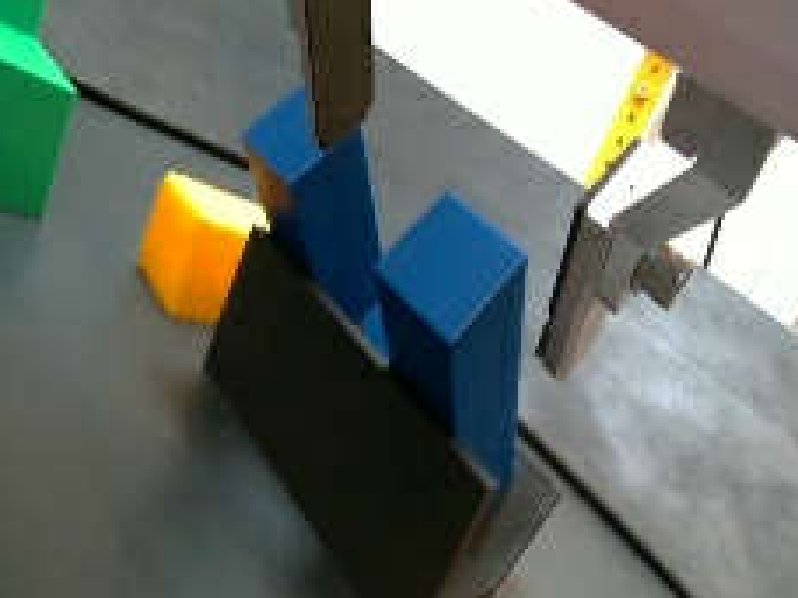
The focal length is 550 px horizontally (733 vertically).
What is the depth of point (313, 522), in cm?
18.3
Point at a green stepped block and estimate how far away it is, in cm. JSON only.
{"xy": [19, 99], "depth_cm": 20.9}
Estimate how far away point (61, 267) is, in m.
0.214
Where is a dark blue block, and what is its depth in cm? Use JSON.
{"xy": [453, 292], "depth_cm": 14.3}
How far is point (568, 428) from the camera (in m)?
0.382
